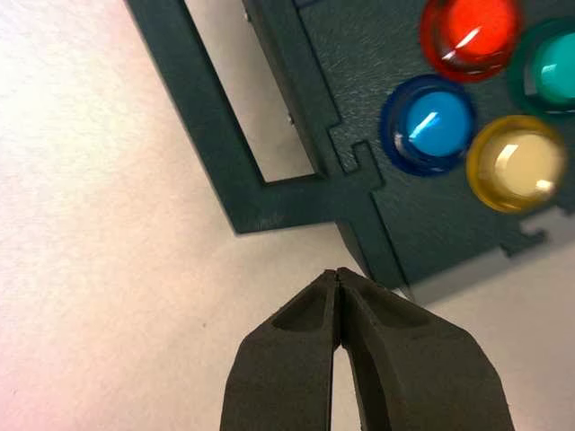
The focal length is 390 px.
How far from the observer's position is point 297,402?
2.70 inches

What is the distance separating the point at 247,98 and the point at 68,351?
176mm

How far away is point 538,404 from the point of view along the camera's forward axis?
24.4cm

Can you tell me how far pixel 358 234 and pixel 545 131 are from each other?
2.84 inches

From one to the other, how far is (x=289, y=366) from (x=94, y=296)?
18.6 cm

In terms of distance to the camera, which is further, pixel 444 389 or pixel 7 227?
pixel 7 227

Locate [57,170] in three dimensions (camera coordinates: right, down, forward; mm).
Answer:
(-121, -24, 213)

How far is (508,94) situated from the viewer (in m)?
0.127

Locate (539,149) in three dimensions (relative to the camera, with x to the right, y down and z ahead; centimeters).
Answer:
(8.4, -2.2, 12.4)

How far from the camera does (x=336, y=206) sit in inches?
5.18

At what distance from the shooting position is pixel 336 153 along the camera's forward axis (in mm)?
130

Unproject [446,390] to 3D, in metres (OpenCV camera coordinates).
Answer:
(0.028, 0.031, 0.068)

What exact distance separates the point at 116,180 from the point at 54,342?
0.102m

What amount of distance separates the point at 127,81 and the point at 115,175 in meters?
0.050

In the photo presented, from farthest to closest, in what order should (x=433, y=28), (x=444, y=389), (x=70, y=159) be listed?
(x=70, y=159) > (x=433, y=28) > (x=444, y=389)

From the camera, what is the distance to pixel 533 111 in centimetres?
12.7

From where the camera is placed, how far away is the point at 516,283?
230 mm

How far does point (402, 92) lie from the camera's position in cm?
12.4

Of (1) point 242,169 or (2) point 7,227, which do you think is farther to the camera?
(2) point 7,227

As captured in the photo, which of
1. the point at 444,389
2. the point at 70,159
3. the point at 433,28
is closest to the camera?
the point at 444,389

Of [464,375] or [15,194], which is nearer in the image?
[464,375]

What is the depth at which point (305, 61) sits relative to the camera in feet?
0.407

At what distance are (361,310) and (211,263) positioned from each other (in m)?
0.137
